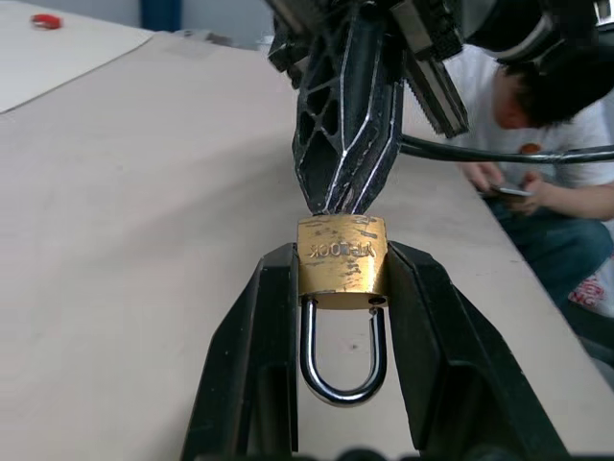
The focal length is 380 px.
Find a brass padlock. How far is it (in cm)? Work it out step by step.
Position in the image: (342, 247)
Opposite edges: (342, 215), (342, 308)
Apparent size = 308 - 215 = 93 px
Actual size ≈ 2.4 cm
Distance from the camera = focal length · actual size / apparent size = 380 · 2.4 / 93 = 9.8 cm
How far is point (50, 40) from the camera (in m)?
0.45
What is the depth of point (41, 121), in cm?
28.2
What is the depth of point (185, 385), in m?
0.14
